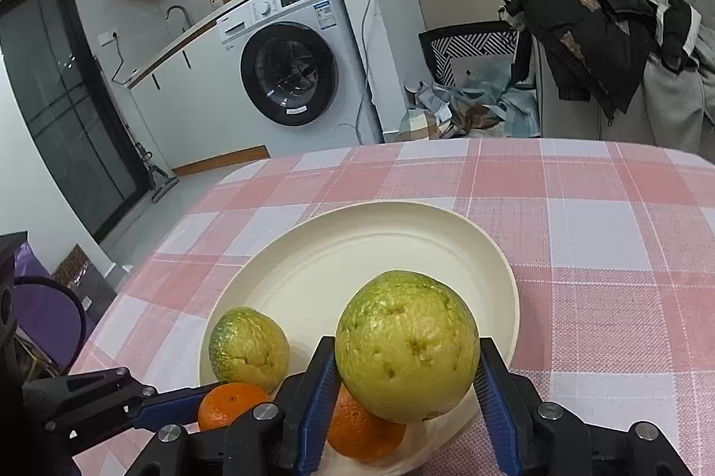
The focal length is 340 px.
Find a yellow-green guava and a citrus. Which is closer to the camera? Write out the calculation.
Yellow-green guava: pixel (406, 343), depth ≈ 9.2 cm
Citrus: pixel (248, 349), depth ≈ 15.1 cm
Comparison: 9.2 < 15.1
Answer: yellow-green guava
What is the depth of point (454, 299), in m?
0.105
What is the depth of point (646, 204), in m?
0.214
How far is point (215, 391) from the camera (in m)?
0.134
